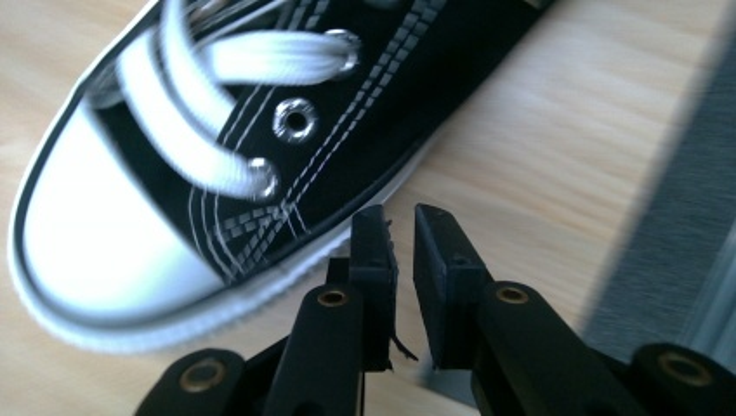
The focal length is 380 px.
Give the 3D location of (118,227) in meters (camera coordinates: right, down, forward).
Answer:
(-0.085, 0.007, 0.128)

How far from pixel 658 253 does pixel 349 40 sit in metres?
0.124

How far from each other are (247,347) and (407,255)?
0.218 feet

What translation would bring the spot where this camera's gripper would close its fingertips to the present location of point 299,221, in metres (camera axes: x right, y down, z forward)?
(-0.030, -0.002, 0.004)

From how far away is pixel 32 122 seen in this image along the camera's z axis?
145mm

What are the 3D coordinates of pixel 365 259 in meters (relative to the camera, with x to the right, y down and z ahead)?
(0.000, 0.010, 0.076)

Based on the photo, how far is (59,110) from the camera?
144 millimetres

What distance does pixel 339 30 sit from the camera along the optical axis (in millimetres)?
96

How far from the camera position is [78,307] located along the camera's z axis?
5.39 inches

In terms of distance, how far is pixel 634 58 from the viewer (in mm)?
126

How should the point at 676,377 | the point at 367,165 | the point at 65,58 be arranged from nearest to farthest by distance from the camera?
1. the point at 676,377
2. the point at 367,165
3. the point at 65,58

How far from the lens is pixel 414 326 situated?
12.4cm

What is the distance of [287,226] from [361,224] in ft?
0.114

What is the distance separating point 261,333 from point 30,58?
0.456 feet

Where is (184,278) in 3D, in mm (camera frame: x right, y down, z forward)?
(-62, 24, 128)

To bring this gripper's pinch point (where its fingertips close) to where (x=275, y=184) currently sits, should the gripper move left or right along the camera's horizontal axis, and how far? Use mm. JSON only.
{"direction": "left", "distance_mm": 36}

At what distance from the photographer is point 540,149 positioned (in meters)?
0.129

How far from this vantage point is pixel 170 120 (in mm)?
110

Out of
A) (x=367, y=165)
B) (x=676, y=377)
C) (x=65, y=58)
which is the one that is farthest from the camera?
(x=65, y=58)

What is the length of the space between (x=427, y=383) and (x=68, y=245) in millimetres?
136

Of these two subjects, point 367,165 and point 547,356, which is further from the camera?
point 367,165

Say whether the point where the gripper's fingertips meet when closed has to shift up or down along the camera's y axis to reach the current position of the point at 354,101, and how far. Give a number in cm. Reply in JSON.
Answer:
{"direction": "up", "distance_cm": 3.5}

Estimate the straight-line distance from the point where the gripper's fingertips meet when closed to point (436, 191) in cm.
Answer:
2.8

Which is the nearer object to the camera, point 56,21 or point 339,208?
point 339,208

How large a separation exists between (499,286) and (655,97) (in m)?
0.104

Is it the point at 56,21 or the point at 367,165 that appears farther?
the point at 56,21

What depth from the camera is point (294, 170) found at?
11.0 centimetres
